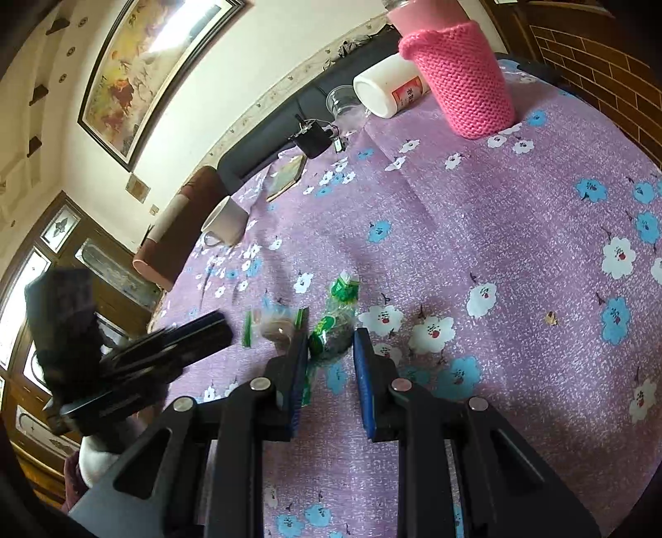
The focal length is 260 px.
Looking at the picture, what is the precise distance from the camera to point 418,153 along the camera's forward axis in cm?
23.7

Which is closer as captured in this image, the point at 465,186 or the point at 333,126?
the point at 465,186

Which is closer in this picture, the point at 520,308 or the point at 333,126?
the point at 520,308

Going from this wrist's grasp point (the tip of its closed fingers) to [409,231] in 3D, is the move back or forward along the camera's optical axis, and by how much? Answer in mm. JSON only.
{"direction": "forward", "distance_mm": 59}

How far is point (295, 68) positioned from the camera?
1180 mm

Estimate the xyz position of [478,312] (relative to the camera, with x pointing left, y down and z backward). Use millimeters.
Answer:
(-81, 21, -119)

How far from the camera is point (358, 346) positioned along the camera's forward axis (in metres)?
0.108

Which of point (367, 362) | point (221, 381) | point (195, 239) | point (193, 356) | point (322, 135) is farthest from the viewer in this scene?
point (195, 239)

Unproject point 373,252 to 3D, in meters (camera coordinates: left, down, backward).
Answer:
(-0.036, -0.016, -0.201)

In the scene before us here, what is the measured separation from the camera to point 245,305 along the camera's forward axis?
0.947 feet

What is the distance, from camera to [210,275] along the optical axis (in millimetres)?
443

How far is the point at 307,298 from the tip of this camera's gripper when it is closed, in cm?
9.6

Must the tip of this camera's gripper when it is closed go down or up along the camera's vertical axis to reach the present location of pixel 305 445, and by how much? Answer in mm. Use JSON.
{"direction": "down", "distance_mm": 75}

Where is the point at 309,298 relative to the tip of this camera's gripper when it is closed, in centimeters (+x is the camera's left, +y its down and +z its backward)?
(1.7, -1.4, -9.1)

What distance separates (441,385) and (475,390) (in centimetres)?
1.9

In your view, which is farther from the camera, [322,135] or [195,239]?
[195,239]

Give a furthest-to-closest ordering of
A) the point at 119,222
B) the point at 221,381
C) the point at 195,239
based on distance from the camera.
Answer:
the point at 119,222
the point at 195,239
the point at 221,381

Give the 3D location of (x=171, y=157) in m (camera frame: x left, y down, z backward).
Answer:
(1.351, -0.989, -1.727)

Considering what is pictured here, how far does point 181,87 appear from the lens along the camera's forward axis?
1226 millimetres

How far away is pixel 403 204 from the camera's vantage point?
0.208 metres

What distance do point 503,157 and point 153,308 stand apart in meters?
3.670

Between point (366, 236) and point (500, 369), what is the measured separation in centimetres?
15.3

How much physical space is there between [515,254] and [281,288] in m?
0.213

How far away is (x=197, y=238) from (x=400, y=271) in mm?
1673

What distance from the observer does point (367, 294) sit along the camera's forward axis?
18.1 cm

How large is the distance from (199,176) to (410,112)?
1.844 meters

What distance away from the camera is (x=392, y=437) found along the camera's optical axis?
0.219ft
